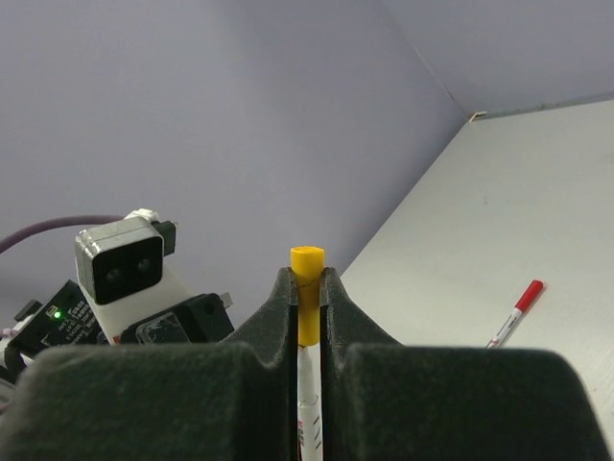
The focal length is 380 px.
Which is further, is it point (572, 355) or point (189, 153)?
point (189, 153)

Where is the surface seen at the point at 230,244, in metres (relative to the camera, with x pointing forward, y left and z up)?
(0.759, 0.166, -0.018)

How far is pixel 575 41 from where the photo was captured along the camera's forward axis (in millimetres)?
568

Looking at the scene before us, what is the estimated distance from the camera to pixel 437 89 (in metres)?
0.853

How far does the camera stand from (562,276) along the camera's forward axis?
1.405 ft

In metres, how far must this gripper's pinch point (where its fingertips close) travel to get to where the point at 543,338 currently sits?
0.362

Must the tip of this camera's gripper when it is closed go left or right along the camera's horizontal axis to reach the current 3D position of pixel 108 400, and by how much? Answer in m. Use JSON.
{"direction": "left", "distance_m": 0.016}

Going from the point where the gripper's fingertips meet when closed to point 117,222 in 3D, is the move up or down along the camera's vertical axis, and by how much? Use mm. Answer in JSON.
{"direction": "up", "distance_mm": 24}

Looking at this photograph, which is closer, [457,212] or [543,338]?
[543,338]

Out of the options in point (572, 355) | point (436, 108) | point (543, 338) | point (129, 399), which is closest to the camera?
point (129, 399)

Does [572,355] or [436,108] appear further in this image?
[436,108]

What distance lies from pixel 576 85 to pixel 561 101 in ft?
0.142

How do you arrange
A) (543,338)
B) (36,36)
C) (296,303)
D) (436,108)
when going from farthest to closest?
(436,108), (36,36), (543,338), (296,303)

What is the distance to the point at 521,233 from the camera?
0.516 m

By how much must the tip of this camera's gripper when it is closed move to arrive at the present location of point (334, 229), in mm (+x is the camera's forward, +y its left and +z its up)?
(677, -47, 30)

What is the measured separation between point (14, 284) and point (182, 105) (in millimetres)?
426

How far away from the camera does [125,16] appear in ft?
2.065

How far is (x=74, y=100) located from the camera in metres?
0.627

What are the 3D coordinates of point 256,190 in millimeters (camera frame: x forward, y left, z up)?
(758, 114, 90)

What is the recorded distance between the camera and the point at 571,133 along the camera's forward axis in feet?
1.887

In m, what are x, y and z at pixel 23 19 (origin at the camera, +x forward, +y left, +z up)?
(0.586, 0.455, 0.339)

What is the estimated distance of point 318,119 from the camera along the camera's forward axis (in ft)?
2.538

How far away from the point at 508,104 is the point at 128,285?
80.2cm

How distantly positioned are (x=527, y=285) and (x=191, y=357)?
1.651ft

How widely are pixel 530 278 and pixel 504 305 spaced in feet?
0.153

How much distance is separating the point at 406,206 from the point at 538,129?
280 mm

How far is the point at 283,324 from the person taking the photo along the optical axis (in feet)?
0.294
